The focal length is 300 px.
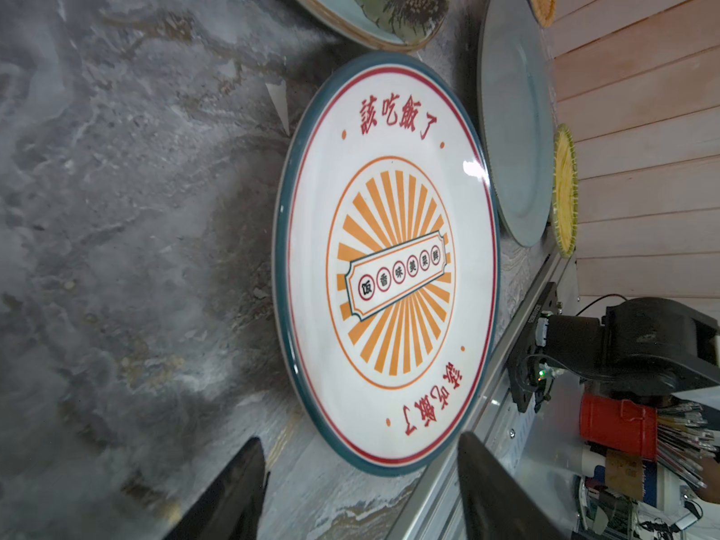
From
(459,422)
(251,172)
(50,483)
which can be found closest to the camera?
(50,483)

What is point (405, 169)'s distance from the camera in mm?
171

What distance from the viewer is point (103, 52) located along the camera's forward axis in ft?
0.280

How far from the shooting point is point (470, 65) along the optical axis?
252 mm

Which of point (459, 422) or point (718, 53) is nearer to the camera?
point (459, 422)

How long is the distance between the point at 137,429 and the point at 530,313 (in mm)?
391

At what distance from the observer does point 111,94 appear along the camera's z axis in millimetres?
87

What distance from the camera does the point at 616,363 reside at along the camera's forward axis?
11.67 inches

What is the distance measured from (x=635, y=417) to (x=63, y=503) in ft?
2.588

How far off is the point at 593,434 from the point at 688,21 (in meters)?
0.654

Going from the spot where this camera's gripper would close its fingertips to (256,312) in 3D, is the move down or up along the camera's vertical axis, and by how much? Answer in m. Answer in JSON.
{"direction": "up", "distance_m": 0.037}

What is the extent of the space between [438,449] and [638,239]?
60.5cm

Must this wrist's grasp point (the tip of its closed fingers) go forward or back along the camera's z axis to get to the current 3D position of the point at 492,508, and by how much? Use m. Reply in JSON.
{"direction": "back", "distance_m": 0.025}

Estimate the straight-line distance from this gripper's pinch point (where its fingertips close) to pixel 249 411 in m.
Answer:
0.047

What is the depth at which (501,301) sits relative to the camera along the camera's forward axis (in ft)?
1.005

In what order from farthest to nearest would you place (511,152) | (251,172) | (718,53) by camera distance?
(718,53) → (511,152) → (251,172)

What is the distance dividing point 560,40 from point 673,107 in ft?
0.640

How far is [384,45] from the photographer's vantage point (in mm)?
137

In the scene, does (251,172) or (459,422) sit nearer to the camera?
(251,172)

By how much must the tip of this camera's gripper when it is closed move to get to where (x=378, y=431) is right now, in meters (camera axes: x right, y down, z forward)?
(0.008, 0.021, 0.051)

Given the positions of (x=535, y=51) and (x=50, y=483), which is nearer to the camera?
(x=50, y=483)

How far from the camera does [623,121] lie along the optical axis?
49.7 cm

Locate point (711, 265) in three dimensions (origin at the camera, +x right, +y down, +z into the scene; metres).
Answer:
(0.582, -0.007, 0.496)

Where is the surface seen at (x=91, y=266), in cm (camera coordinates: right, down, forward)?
(-7.3, -0.1, 8.3)

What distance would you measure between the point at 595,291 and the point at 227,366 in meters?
0.730

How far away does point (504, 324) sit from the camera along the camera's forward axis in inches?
12.42

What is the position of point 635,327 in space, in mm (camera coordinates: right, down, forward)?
(271, 53, 294)
